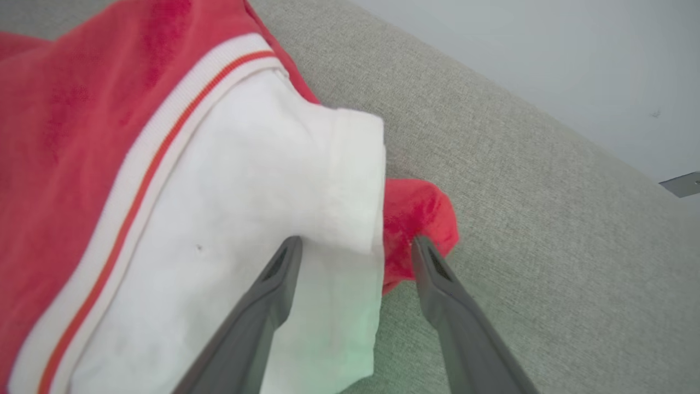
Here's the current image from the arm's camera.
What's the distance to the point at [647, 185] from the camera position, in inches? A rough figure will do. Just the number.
8
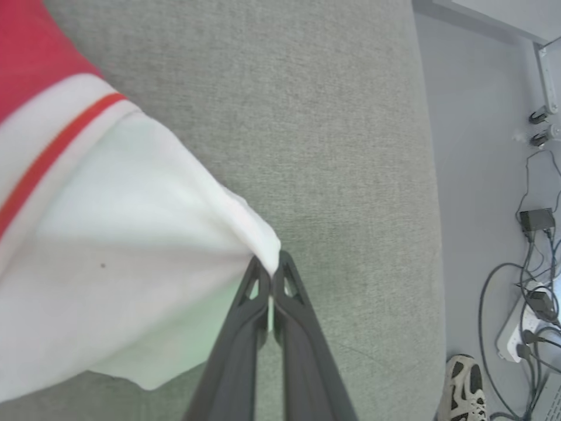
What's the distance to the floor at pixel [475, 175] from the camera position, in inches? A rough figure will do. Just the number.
28
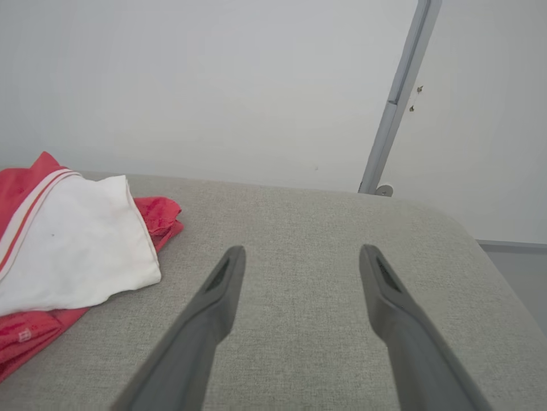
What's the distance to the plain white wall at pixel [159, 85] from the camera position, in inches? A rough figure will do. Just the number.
18
